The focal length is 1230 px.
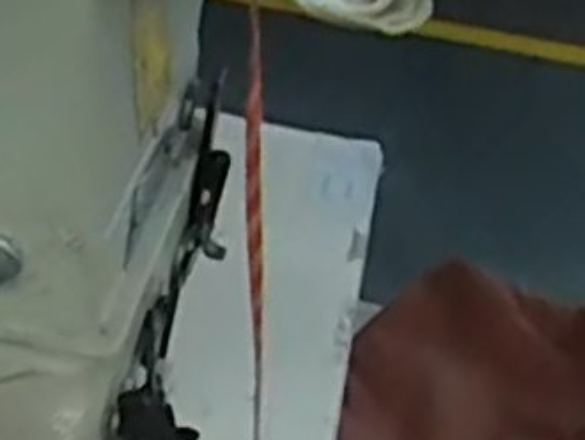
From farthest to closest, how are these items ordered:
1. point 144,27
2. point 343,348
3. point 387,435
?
1. point 387,435
2. point 343,348
3. point 144,27

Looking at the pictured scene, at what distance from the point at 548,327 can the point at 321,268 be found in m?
0.24

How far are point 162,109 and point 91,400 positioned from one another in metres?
0.09

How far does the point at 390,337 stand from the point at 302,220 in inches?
5.83

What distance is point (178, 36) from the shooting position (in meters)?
0.38

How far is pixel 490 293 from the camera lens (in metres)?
0.85

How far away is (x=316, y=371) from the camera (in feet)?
1.94

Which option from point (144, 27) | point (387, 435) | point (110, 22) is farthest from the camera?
point (387, 435)

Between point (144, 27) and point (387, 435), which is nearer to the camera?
point (144, 27)

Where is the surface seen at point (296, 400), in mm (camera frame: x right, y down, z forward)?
(2, 84, 572)

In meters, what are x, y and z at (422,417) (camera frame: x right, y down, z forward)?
(0.079, 0.121, 0.756)

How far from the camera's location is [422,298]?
2.657 feet

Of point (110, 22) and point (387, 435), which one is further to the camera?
point (387, 435)

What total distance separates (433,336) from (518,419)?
0.245ft

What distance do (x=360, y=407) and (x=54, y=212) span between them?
46.8 cm

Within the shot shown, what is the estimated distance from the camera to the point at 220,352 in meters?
0.60

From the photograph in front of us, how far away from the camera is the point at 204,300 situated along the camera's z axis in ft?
2.00

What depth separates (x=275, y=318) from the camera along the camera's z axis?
612 mm

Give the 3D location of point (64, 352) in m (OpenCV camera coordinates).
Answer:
(-0.061, 0.035, 0.322)

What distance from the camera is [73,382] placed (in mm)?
325

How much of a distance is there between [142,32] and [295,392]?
274 mm

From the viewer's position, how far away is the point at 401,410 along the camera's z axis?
756mm
